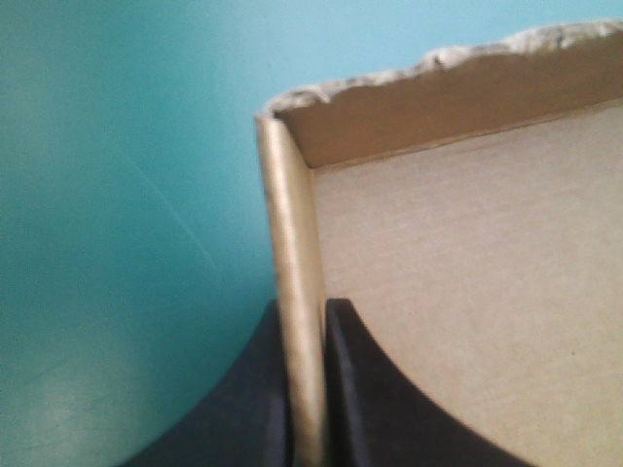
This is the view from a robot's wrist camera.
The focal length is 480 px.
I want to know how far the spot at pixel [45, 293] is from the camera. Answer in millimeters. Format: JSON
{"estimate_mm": 288}

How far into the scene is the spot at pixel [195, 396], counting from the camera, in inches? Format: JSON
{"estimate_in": 11.2}

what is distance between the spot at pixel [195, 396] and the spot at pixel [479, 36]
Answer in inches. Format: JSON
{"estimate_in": 11.4}

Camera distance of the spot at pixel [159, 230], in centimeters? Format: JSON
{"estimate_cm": 29.6}

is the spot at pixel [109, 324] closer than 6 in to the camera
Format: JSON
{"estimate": false}

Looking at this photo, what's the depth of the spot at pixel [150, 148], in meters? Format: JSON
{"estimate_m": 0.303}

